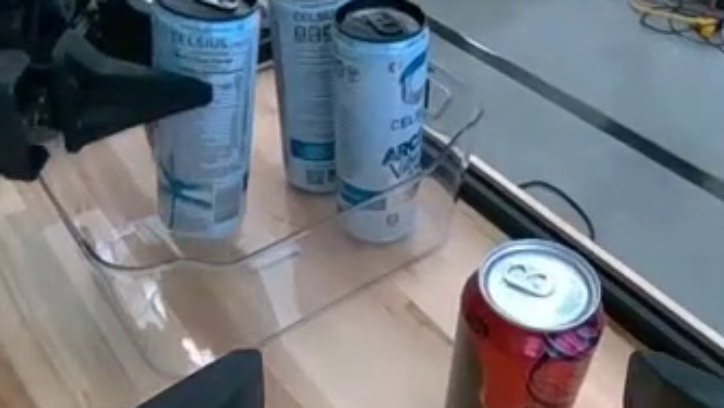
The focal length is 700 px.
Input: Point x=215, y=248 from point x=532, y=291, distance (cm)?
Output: They're about 26.3cm apart.
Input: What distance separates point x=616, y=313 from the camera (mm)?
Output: The camera is 450mm from point x=616, y=313.
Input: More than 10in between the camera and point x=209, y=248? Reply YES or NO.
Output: YES
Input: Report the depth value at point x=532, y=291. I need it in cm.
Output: Somewhere near 30.8cm.
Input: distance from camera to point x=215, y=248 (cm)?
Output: Maybe 50.1cm.
